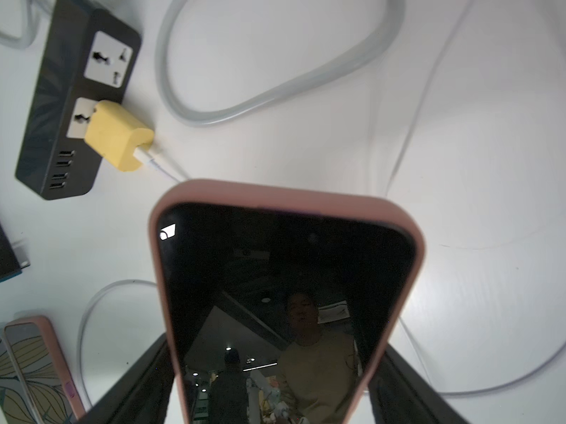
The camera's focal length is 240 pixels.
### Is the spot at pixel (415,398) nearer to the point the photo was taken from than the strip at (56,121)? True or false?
True

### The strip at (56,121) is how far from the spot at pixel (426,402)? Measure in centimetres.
Around 27 cm, point to point.

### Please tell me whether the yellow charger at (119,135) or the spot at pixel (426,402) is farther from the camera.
The yellow charger at (119,135) is further.

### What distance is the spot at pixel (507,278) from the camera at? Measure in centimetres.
The spot at pixel (507,278) sits about 19 cm away.

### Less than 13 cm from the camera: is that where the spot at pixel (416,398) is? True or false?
True

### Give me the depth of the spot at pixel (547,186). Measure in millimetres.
The camera is 172 mm from the spot at pixel (547,186).

